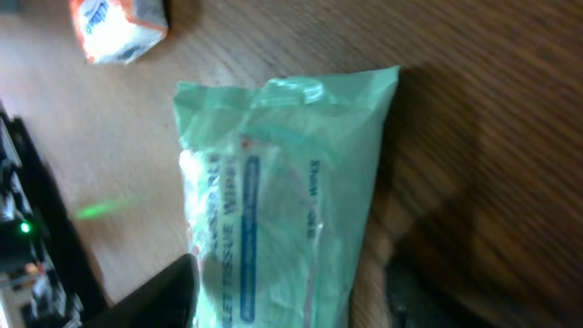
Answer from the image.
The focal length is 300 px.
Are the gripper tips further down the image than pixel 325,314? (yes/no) no
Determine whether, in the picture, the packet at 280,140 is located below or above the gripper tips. above
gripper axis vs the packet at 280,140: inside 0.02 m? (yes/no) no
